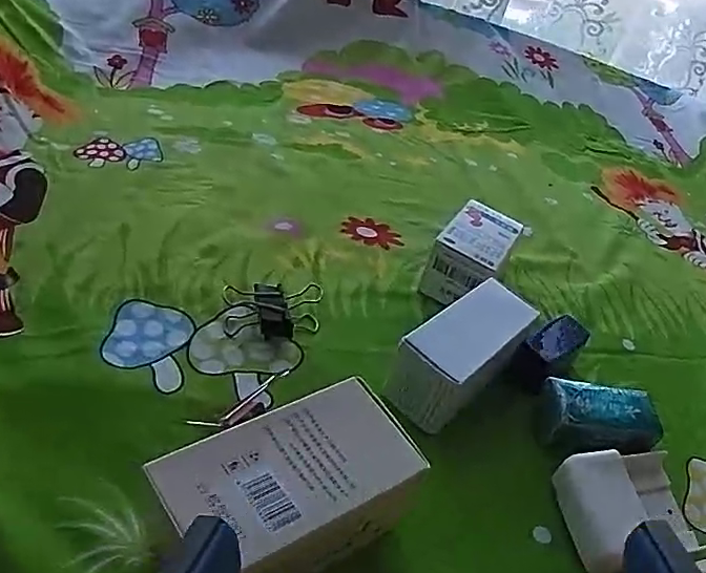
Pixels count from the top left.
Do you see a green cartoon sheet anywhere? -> Yes.
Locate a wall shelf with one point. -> I can't see the wall shelf here.
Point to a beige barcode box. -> [288, 484]
